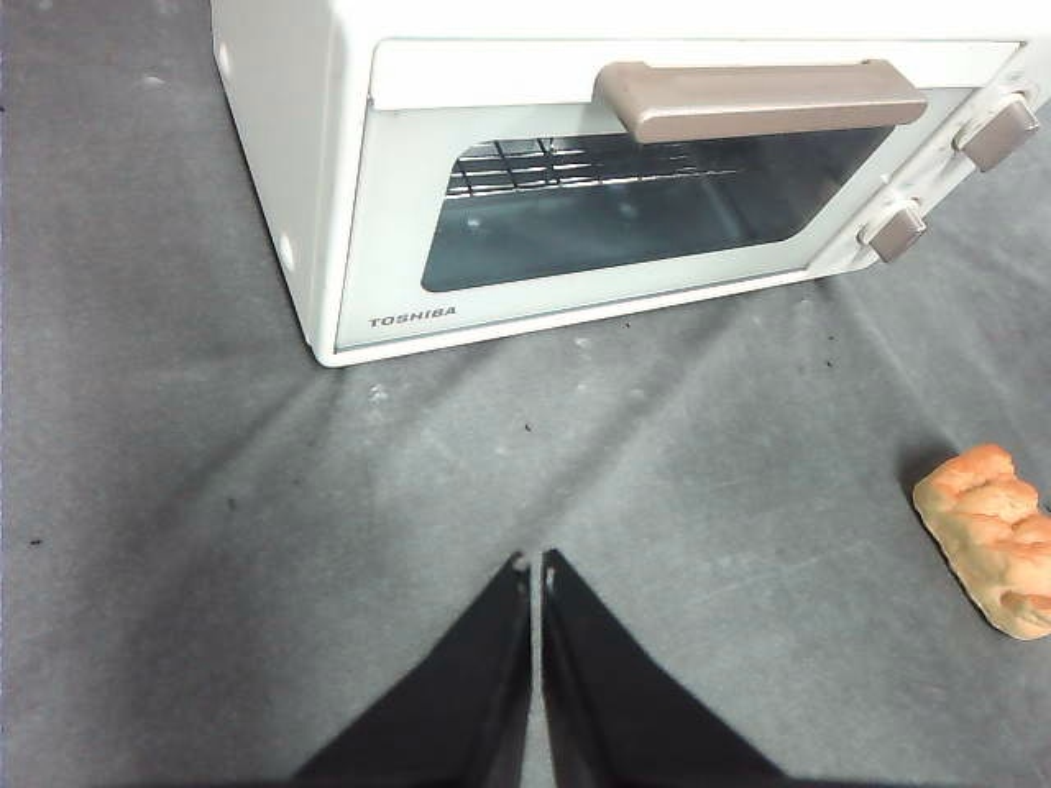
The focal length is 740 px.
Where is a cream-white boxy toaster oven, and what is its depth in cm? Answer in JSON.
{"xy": [534, 197], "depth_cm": 41.5}
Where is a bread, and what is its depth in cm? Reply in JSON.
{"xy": [976, 508], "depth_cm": 40.4}
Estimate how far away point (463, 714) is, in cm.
7.4
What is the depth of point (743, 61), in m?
0.264
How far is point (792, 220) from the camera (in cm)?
42.3
